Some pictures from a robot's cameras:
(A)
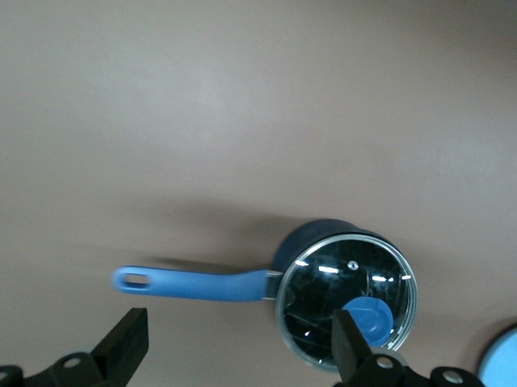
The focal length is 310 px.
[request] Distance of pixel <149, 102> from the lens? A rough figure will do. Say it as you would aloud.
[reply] thirty-nine centimetres
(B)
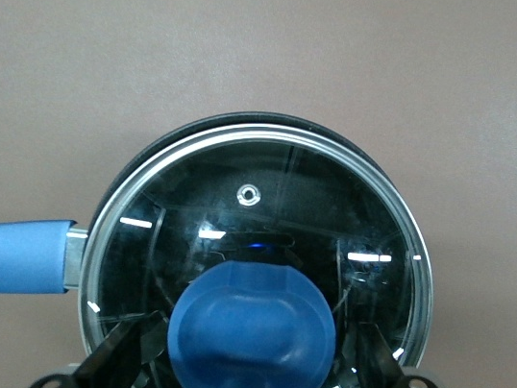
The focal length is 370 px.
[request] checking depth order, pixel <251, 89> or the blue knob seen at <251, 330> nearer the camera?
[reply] the blue knob seen at <251, 330>
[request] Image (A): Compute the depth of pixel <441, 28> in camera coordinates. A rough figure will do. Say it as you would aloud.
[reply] forty-one centimetres
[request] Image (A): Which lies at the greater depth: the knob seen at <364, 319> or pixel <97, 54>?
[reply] pixel <97, 54>
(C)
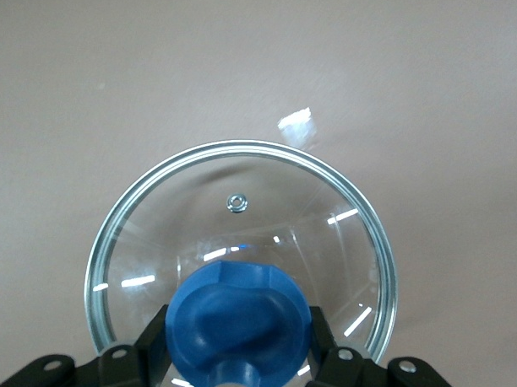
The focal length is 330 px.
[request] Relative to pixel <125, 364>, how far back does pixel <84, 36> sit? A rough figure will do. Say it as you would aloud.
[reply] fifteen centimetres
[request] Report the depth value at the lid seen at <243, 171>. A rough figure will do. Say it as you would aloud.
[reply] twenty-five centimetres
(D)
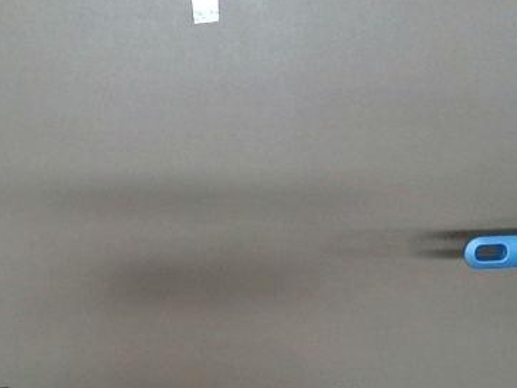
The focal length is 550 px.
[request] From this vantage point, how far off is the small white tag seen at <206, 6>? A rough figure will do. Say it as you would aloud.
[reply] fifty-two centimetres
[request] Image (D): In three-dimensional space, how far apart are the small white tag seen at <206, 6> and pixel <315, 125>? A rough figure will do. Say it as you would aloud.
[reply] sixteen centimetres
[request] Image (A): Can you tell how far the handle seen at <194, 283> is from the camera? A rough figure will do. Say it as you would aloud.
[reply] thirty-four centimetres
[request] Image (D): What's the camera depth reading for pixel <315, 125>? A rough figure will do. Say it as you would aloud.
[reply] fifty-five centimetres
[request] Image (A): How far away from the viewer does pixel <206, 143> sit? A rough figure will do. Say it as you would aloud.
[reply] forty centimetres
